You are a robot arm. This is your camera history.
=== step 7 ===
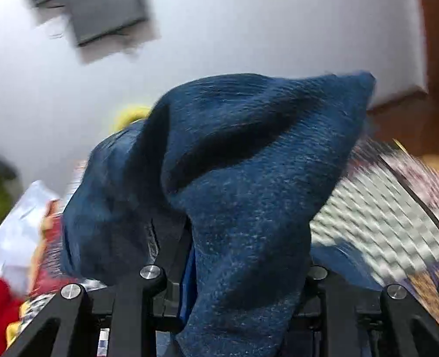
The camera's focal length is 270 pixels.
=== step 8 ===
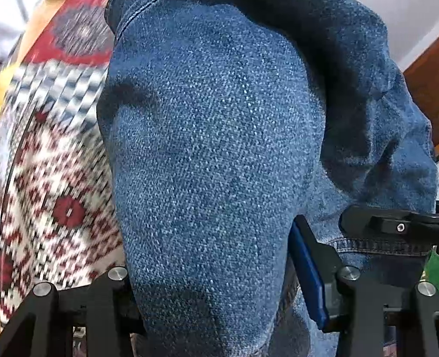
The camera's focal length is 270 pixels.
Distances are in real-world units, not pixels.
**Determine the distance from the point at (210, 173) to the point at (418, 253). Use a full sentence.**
The segment joining the point at (210, 173) and the point at (418, 253) has a length of 15.4 centimetres.

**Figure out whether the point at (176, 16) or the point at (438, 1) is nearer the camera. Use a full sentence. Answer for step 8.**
Between the point at (438, 1) and the point at (176, 16), the one closer to the camera is the point at (176, 16).

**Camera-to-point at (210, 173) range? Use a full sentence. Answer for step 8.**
The distance from the camera to the point at (210, 173) is 7.6 centimetres.

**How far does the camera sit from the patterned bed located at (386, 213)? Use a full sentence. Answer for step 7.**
The camera is separated from the patterned bed located at (386, 213) by 31.5 centimetres.

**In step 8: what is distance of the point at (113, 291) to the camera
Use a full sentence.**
The camera is separated from the point at (113, 291) by 7.1 centimetres.

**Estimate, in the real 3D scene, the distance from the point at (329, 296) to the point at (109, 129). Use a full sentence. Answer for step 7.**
The distance of the point at (329, 296) from the point at (109, 129) is about 146.7 centimetres.

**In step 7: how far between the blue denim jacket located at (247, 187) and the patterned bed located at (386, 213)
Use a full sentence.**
The distance separating the blue denim jacket located at (247, 187) and the patterned bed located at (386, 213) is roughly 33.6 centimetres.

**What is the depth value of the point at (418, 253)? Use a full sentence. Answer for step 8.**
From where the picture was taken, the point at (418, 253) is about 13.4 centimetres away.

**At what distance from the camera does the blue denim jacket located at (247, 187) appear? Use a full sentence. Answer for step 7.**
The distance between the lens and the blue denim jacket located at (247, 187) is 6.9 centimetres.

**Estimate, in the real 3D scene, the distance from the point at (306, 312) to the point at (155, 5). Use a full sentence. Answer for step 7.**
A string stretched from the point at (306, 312) to the point at (155, 5) would measure 140.2 centimetres.

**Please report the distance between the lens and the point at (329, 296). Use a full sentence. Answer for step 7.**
The photo places the point at (329, 296) at a depth of 6.5 centimetres.

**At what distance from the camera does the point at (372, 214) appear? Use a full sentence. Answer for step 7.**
Along the camera's viewing axis, the point at (372, 214) is 32.3 centimetres out.

